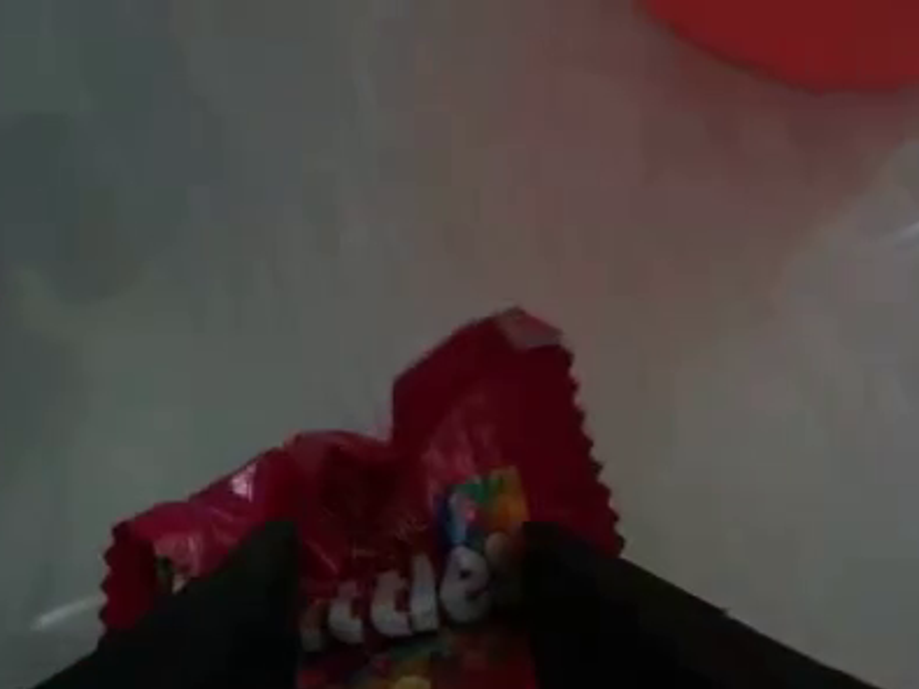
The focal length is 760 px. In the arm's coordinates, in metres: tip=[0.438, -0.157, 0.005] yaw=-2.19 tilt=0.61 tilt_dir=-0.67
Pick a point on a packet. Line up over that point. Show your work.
Packet: pixel (480, 420)
Spot straight below the gripper: (421, 552)
Error right in the picture ≈ 0.007 m
Error up in the picture ≈ 0.019 m
Picture right, in the arm's axes = (cos(yaw), sin(yaw)) = (cos(-2.19), sin(-2.19)) = (-0.580, -0.814)
Picture up, in the arm's axes = (-sin(yaw), cos(yaw)) = (0.814, -0.580)
Move = error right × picture right + error up × picture up = 0.007 × (-0.580, -0.814) + 0.019 × (0.814, -0.580) = (0.011, -0.017) m
Goal = tip + move = (0.438, -0.157) + (0.011, -0.017) = (0.449, -0.174) m
Length of the move = √(0.011² + (-0.017)²) = 0.02025 m
Lined up before moving (within 0.02 m)? 0.02025 ≥ 0.02, so no
